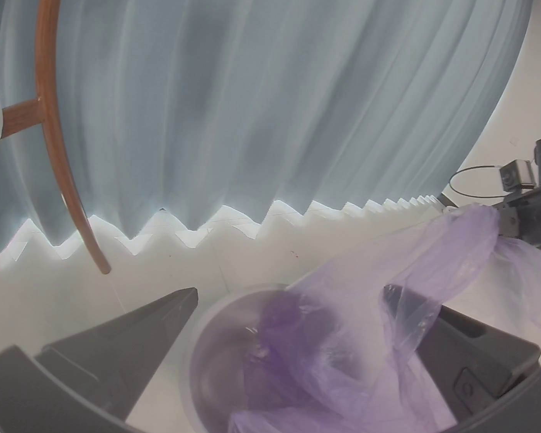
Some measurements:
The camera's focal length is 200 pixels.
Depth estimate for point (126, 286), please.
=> approx. 0.42 meters
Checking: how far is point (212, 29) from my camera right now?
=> approx. 0.25 meters
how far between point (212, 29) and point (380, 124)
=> approx. 0.62 meters
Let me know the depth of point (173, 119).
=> approx. 0.39 meters
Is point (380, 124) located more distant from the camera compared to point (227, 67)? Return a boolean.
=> true
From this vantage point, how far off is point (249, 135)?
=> approx. 0.51 meters
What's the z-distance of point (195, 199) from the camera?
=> approx. 0.48 meters
